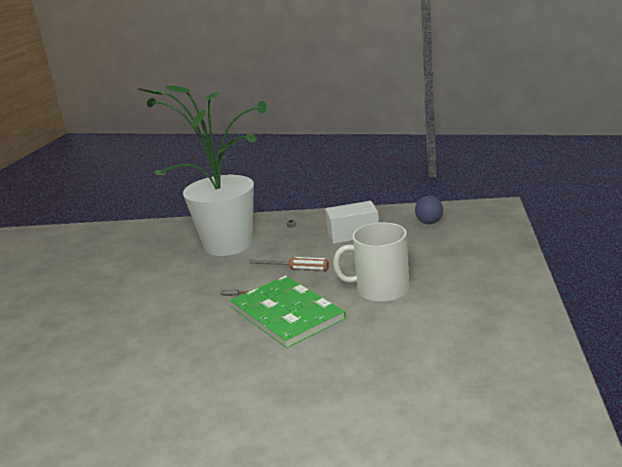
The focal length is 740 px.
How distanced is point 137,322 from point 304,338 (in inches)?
11.77

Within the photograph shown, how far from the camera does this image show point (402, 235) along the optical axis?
123.6 cm

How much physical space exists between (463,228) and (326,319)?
0.413 m

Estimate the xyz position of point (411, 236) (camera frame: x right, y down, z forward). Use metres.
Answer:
(0.196, 0.007, 1.427)

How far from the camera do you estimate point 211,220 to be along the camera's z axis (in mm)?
1396

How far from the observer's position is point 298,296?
124.1cm

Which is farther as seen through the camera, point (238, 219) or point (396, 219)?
point (396, 219)

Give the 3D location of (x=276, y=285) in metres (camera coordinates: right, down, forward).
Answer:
(-0.060, 0.090, 1.283)

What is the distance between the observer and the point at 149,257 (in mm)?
1472

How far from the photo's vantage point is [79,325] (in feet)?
4.148

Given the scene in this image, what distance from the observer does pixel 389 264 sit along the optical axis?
1.195 meters

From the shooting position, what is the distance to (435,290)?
123.6 centimetres

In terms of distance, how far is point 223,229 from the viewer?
140.6cm

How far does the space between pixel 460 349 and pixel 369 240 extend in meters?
0.275

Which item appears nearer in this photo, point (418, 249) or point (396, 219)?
point (418, 249)

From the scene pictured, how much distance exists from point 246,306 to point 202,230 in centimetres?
25.2

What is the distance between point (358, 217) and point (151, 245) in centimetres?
43.2

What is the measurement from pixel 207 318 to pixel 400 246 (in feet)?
1.127

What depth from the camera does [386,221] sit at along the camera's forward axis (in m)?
1.503

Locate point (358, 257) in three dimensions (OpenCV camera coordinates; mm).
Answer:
(78, 39, 1214)
